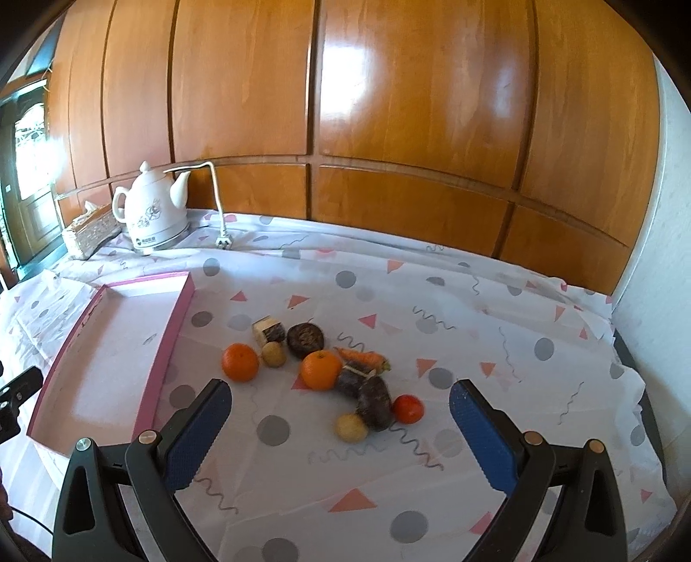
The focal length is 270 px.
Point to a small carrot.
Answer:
(363, 358)

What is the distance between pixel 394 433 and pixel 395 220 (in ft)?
1.260

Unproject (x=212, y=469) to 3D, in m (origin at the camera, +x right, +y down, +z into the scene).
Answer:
(-0.108, 0.143, 0.175)

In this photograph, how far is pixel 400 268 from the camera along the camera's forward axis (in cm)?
39.3

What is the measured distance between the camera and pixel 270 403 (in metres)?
0.239

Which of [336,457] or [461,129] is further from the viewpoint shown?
[461,129]

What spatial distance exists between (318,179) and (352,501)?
50.5 cm

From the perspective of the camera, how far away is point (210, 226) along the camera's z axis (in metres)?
0.547

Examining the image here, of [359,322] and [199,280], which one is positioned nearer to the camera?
[359,322]

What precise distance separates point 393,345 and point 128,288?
0.422 meters

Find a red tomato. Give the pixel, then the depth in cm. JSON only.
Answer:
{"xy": [407, 409], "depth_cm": 22.4}

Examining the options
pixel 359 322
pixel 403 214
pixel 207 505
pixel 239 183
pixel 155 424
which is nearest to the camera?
pixel 207 505

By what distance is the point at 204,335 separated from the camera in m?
0.297

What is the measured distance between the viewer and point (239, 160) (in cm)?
48.2

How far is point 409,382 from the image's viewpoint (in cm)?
27.2

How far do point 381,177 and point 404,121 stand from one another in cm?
11.5

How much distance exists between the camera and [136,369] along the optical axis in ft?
0.783

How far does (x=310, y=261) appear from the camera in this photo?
412 mm

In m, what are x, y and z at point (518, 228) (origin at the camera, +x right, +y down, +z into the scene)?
(0.346, -0.141, 0.415)
